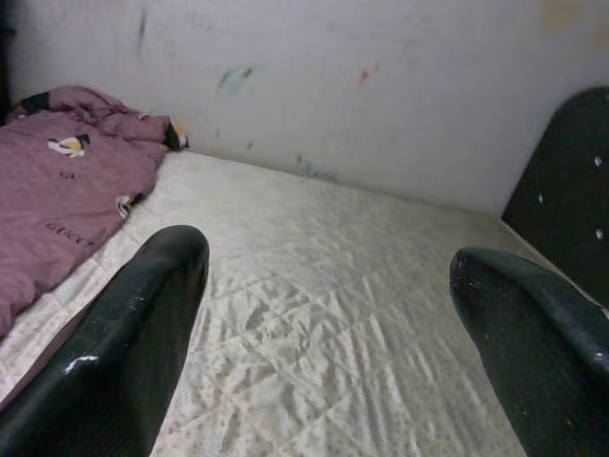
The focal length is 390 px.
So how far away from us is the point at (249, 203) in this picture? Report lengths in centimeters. The camera is 110.0cm from the point at (249, 203).
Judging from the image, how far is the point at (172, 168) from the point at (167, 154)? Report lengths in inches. Roughly 4.6in in a straight line.
